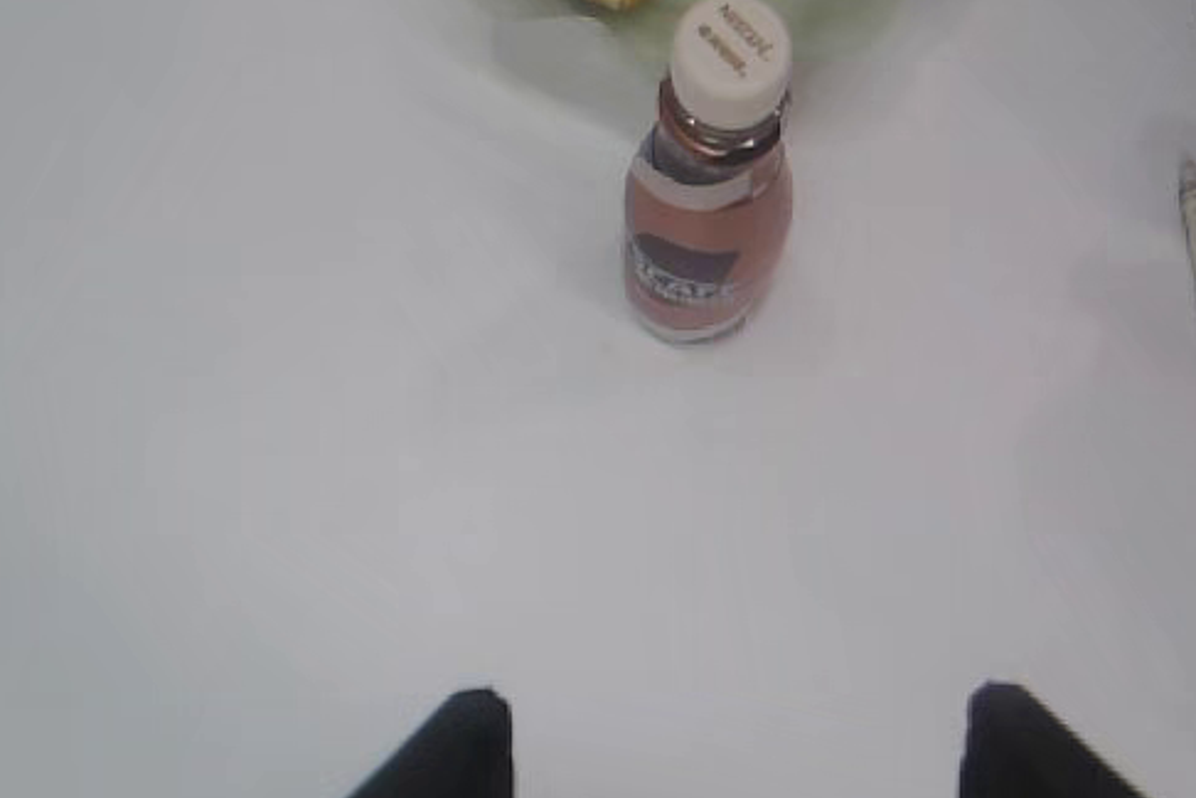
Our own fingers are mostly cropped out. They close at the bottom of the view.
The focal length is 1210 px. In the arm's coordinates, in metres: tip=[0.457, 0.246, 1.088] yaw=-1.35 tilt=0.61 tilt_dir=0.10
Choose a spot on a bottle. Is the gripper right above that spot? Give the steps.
Bottle: at (709, 176)
Spot straight below the gripper: (645, 756)
Error right in the picture ≈ 0.012 m
Error up in the picture ≈ 0.165 m
Picture right, in the arm's axes = (cos(yaw), sin(yaw)) = (cos(-1.35), sin(-1.35)) = (0.219, -0.976)
Picture up, in the arm's axes = (-sin(yaw), cos(yaw)) = (0.976, 0.219)
Move = error right × picture right + error up × picture up = 0.012 × (0.219, -0.976) + 0.165 × (0.976, 0.219) = (0.164, 0.024) m
Goal = tip + move = (0.457, 0.246) + (0.164, 0.024) = (0.621, 0.270) m
Distance to move = √(0.164² + 0.024²) = 0.166 m
Lined up (within 0.02 m)? 0.166 ≥ 0.02, so no
